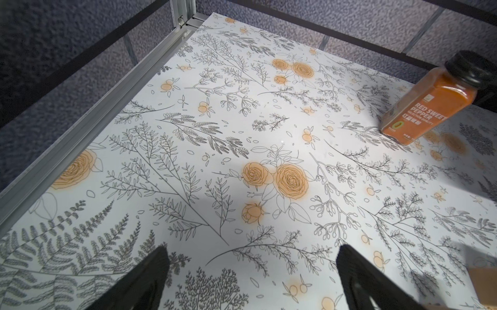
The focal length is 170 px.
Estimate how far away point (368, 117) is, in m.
0.271
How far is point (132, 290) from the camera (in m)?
0.071
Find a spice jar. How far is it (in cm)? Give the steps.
Pixel: (430, 105)
Edges: (423, 77), (450, 116)
Apparent size = √((450 - 423)² + (116 - 77)²) = 47 px
Real size ≈ 5.3 cm
Depth = focal length × real size / apparent size = 170 × 5.3 / 47 = 19.2 cm
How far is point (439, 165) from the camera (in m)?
0.247
